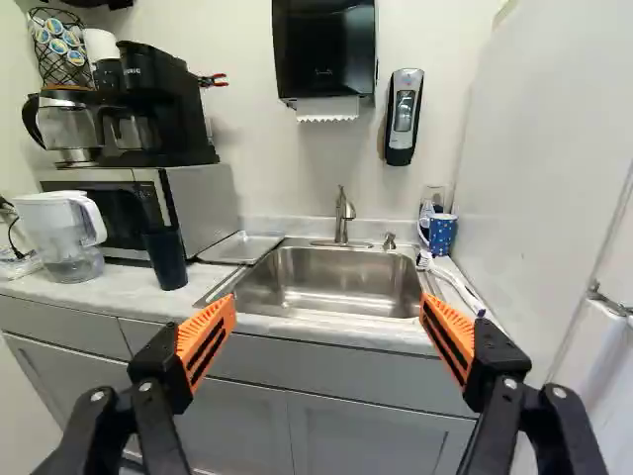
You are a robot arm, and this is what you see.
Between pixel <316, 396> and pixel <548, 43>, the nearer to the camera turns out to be pixel <548, 43>.
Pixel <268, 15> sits 32.4 inches from the camera.
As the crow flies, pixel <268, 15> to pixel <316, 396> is 48.4 inches.
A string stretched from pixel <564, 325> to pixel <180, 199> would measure 37.2 inches.
